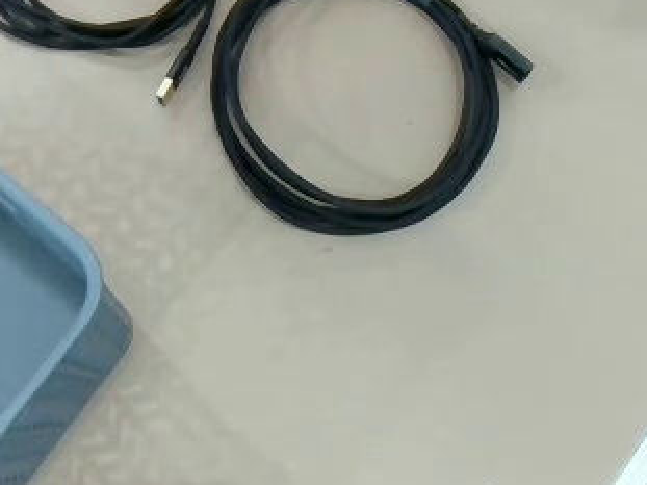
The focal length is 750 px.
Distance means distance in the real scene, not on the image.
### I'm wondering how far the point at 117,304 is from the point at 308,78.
6.8 inches.

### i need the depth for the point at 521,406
15.7 inches.

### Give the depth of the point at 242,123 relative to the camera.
16.2 inches.

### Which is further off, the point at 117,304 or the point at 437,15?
The point at 437,15.

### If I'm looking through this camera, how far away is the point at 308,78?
17.0 inches.

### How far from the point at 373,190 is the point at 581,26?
7.1 inches.

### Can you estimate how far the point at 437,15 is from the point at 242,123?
5.4 inches.

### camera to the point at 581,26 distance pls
17.9 inches.

